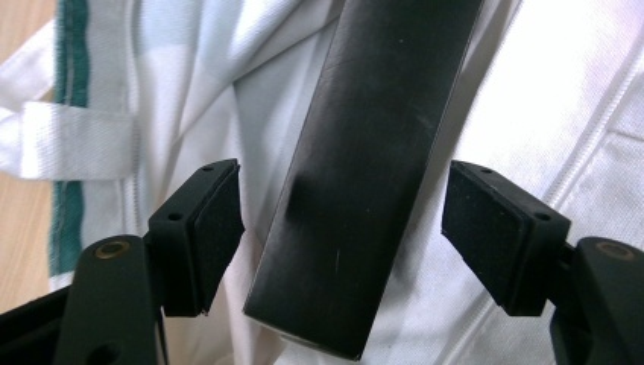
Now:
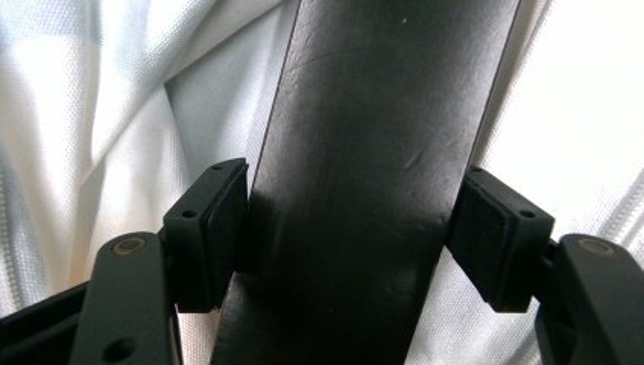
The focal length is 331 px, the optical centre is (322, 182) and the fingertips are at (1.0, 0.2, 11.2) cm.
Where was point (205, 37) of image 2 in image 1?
[265, 51]
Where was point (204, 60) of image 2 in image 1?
[260, 68]
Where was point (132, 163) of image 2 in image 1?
[204, 139]
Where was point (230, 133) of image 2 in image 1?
[274, 122]
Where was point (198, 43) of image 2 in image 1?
[259, 55]
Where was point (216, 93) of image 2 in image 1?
[267, 93]
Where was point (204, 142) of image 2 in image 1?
[254, 129]
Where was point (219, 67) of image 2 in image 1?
[270, 75]
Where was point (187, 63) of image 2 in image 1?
[250, 69]
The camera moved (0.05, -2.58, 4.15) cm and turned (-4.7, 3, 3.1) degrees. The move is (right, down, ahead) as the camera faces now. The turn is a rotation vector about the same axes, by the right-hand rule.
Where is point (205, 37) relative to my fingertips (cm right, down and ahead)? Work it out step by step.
Match in image 1: (265, 51)
Lens distortion: small
Corrected for the turn = (265, 51) rotated by (4.7, -3, -3.1) degrees = (236, 21)
Parallax in x = 236 − 205 = 31 px
Pixels from centre = 236 − 322 = -86 px
Depth = (focal length × move right − pixels from centre × move ahead) / parallax = (331 × 0.05 − (-86) × 4.15) / 31 = (16.55 − (-356.9)) / 31 = 373.45 / 31 = 12.0 cm
Right of the camera = (x − centre x) × depth / focal length = (205 − 322) × 12.0 / 331 = -4.2 cm
Down from the camera = (y − centre y) × depth / focal length = (37 − 182) × 12.0 / 331 = -5.3 cm
From the fingertips = (right, down, depth) − fingertips = (-4.2, -5.3, 12.0) − (1.0, 0.2, 11.2) = (-5.2, -5.5, 0.8) cm
Would closing now pinch that exact spot? no
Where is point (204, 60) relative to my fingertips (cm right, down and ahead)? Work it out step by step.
Match in image 1: (260, 68)
Lens distortion: small
Corrected for the turn = (260, 68) rotated by (4.7, -3, -3.1) degrees = (232, 39)
Parallax in x = 232 − 204 = 28 px
Pixels from centre = 232 − 322 = -90 px
Depth = (focal length × move right − pixels from centre × move ahead) / parallax = (331 × 0.05 − (-90) × 4.15) / 28 = (16.55 − (-373.5)) / 28 = 390.05 / 28 = 13.9 cm
Right of the camera = (x − centre x) × depth / focal length = (204 − 322) × 13.9 / 331 = -5.0 cm
Down from the camera = (y − centre y) × depth / focal length = (60 − 182) × 13.9 / 331 = -5.1 cm
From the fingertips = (right, down, depth) − fingertips = (-5.0, -5.1, 13.9) − (1.0, 0.2, 11.2) = (-6.0, -5.3, 2.7) cm
Would closing now pinch that exact spot? no
